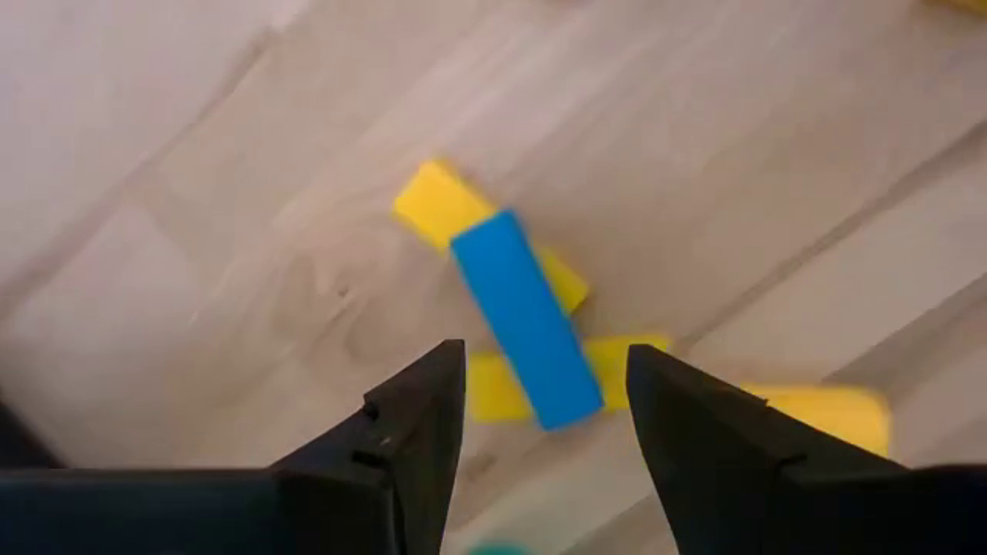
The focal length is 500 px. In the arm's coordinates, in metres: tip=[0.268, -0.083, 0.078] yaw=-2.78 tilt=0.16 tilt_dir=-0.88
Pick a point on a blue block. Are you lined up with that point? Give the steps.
Blue block: at (526, 321)
Going straight down, the gripper lands at: (537, 296)
Offset right in the image ≈ -0.004 m
Offset up in the image ≈ -0.009 m
Image right, in the arm's axes = (cos(yaw), sin(yaw)) = (cos(-2.78), sin(-2.78)) = (-0.935, -0.354)
Image up, in the arm's axes = (-sin(yaw), cos(yaw)) = (0.354, -0.935)
Move = offset right × image right + offset up × image up = -0.004 × (-0.935, -0.354) + (-0.009) × (0.354, -0.935) = (0.001, 0.010) m
New position = tip + move = (0.268, -0.083) + (0.001, 0.010) = (0.269, -0.073) m
Distance to move = √(0.001² + 0.010²) = 0.010 m
Lined up (within 0.02 m)? 0.010 < 0.02, so yes
